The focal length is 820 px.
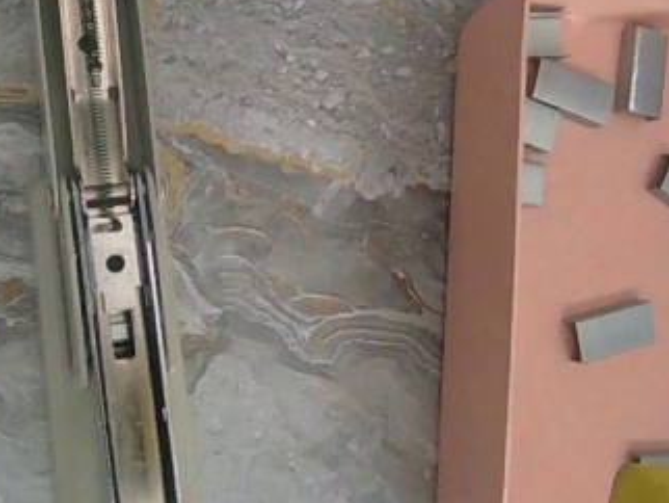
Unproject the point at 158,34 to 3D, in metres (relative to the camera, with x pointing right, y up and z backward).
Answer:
(-0.045, 0.056, -0.204)

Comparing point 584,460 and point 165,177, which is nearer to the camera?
point 165,177

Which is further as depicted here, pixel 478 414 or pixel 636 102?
pixel 636 102

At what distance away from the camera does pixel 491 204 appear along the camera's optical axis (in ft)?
0.669

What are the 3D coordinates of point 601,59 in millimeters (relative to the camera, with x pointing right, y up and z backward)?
(79, 58, -250)

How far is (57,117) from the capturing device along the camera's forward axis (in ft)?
0.560

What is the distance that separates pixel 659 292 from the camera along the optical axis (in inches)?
10.23

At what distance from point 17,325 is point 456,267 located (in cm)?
11.6

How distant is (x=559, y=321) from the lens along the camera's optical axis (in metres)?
0.247

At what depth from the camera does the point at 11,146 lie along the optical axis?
7.53 inches

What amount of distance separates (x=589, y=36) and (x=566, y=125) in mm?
28

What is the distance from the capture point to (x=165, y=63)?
0.204 m

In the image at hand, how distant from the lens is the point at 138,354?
17.9 centimetres

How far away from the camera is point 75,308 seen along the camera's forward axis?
0.172 m

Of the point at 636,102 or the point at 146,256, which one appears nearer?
the point at 146,256

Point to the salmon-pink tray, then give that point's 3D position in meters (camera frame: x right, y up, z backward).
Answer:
(480, 333), at (0.036, -0.020, -0.208)

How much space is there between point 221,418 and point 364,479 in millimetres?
45

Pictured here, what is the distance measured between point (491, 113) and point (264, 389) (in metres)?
0.092
